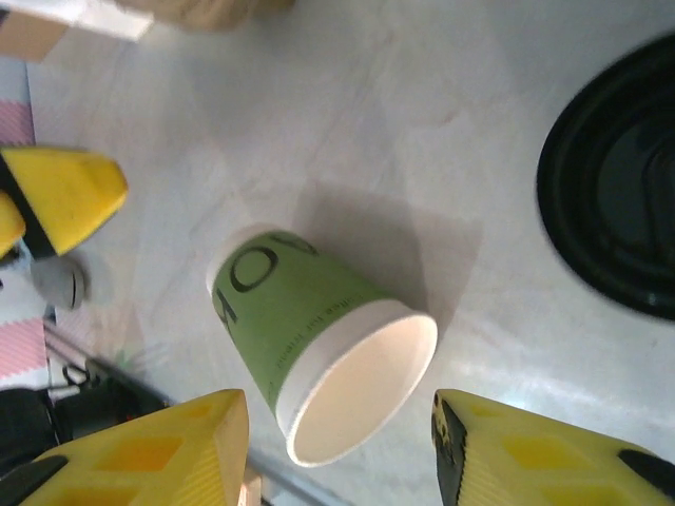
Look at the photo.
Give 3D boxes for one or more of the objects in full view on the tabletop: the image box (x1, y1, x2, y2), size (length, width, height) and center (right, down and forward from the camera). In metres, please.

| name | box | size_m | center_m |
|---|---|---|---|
| green paper cup | [207, 225, 438, 467] | [0.119, 0.077, 0.086] | [-0.009, 0.028, 0.205] |

